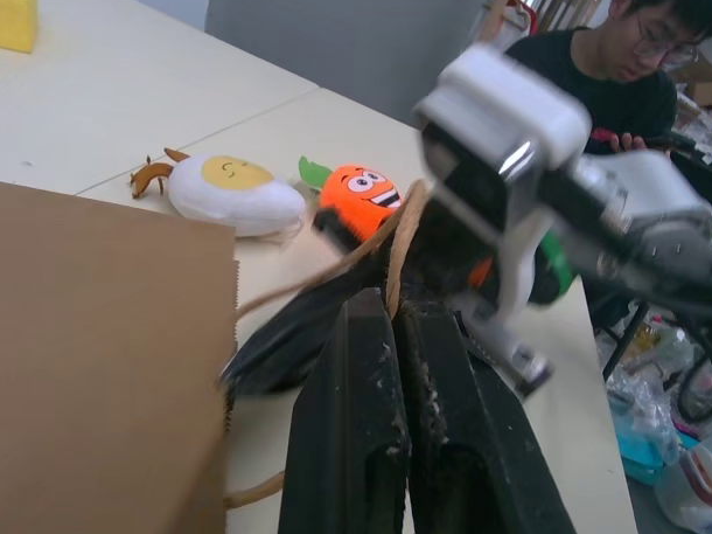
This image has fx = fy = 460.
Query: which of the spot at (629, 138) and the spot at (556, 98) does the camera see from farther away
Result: spot at (629, 138)
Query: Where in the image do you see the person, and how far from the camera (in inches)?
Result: (611, 54), 34.7 inches
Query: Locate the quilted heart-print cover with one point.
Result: not in view
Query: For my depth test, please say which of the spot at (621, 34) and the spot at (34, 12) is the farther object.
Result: spot at (621, 34)
